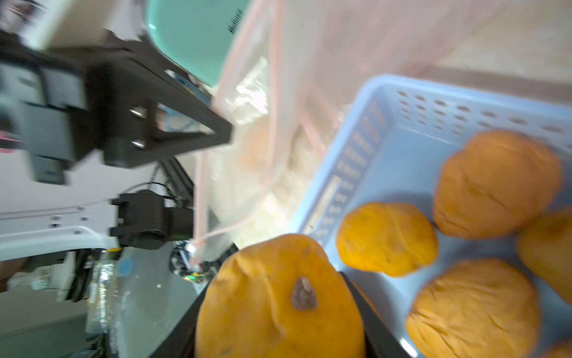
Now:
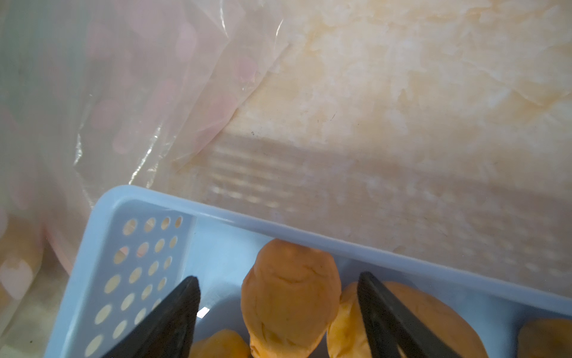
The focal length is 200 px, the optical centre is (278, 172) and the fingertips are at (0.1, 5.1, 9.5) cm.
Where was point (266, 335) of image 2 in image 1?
[467, 188]
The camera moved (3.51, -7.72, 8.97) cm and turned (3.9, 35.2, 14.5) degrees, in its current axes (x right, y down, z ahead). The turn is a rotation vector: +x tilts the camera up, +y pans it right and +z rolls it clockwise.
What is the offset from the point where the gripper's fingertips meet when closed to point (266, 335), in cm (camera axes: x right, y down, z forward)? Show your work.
In image 1: (467, 188)
Lens distortion: small
Corrected for the turn = (467, 188) rotated by (-3.9, -35.2, -14.5) degrees = (308, 174)
Disparity in y = 174 - 335 = -161 px
Pixels from centre = 174 - 172 = 2 px
Depth = (focal length * move down - pixels from centre * move ahead) / disparity = (200 * (-7.72) - 2 * 8.97) / (-161) = (-1544 - 17.94) / (-161) = -1561.94 / (-161) = 9.7 cm
Right of the camera ~ -0.6 cm
Down from the camera ~ 7.4 cm
From the fingertips = (right, down, depth) - fingertips = (-0.6, 7.4, 9.7) - (0.1, 5.1, 9.5) = (-0.7, 2.3, 0.2) cm
Between the fingers? no
